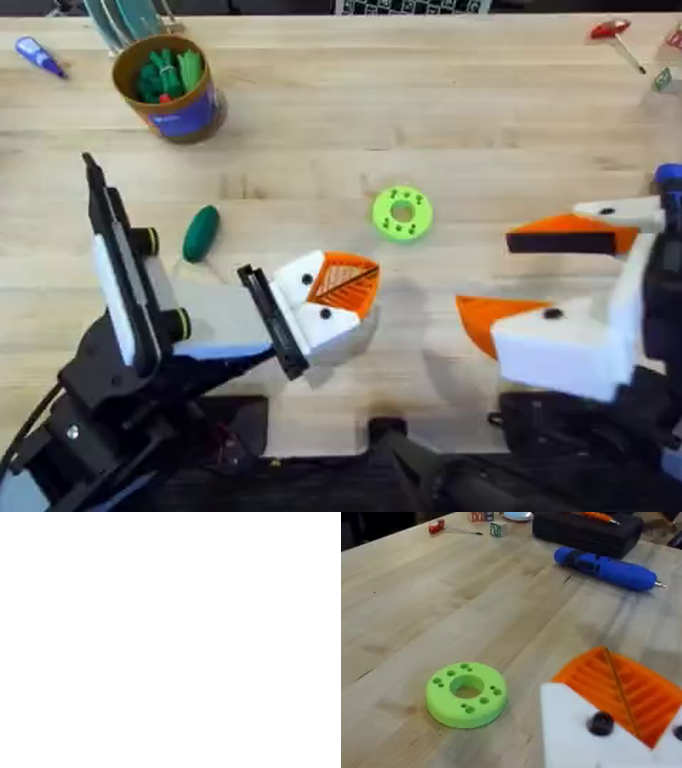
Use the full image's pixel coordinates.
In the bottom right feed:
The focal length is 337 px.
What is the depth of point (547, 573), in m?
0.679
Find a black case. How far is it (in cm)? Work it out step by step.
Pixel: (586, 528)
Edge pixels: (532, 521), (638, 538)
Size in pixels = √((638 - 532)² + (538 - 521)²) = 107 px
Real size ≈ 25.6 cm
Distance = focal length × real size / size in pixels = 337 × 25.6 / 107 = 80.6 cm
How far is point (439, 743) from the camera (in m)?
0.336
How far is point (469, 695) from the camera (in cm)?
38.9
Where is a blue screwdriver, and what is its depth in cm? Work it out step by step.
Pixel: (605, 569)
Edge pixels: (554, 557), (664, 585)
Size in pixels = √((664 - 554)² + (585 - 557)²) = 114 px
Real size ≈ 23.0 cm
Distance = focal length × real size / size in pixels = 337 × 23.0 / 114 = 68.0 cm
